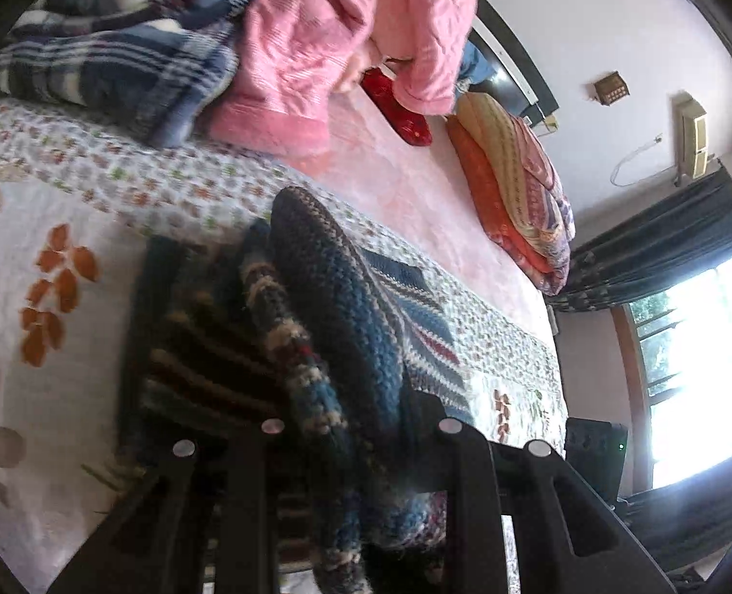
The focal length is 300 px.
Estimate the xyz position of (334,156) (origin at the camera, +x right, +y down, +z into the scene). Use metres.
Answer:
(-0.045, -0.202, 0.389)

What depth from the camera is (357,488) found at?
0.248 feet

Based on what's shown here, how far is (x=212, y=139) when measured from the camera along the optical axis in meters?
0.247

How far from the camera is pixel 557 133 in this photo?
4.959 feet

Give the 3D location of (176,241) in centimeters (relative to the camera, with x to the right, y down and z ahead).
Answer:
(-14.5, -4.3, 19.0)

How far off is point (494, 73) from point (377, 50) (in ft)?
3.595

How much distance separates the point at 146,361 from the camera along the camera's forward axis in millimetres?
145

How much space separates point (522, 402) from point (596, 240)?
8.440ft

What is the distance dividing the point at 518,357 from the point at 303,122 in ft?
2.007

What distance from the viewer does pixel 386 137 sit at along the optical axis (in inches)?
21.70

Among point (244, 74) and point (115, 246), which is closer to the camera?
point (115, 246)

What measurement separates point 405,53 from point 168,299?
0.476 m

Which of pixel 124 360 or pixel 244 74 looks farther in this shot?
pixel 244 74

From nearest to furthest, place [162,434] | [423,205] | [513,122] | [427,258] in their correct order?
[162,434] → [427,258] → [423,205] → [513,122]

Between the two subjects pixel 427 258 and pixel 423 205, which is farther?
pixel 423 205

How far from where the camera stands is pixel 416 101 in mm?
431

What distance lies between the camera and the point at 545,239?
70.9 centimetres

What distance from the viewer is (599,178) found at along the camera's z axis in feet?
5.882

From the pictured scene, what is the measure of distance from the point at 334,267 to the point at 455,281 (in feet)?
1.374

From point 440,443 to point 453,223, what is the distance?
0.589m

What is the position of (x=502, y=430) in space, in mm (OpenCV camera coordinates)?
(239, 232, 439)

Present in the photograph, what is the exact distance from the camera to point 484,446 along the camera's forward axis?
70 mm

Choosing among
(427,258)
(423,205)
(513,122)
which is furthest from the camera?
(513,122)
